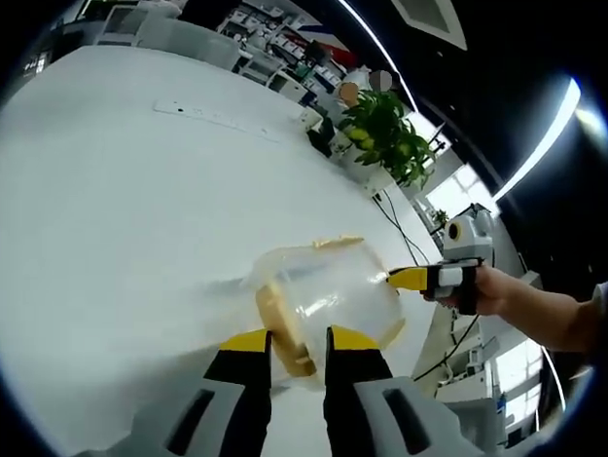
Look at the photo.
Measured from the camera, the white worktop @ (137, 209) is 0.148 m away.
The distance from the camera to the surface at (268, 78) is 2.364 m.
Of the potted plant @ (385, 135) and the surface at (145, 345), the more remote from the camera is the potted plant @ (385, 135).
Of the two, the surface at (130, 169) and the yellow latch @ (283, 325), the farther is the surface at (130, 169).
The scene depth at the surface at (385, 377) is 0.057 m.
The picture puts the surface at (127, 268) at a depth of 0.116 m.
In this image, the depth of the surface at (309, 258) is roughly 0.152 m.
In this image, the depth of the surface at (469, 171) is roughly 4.177 m.
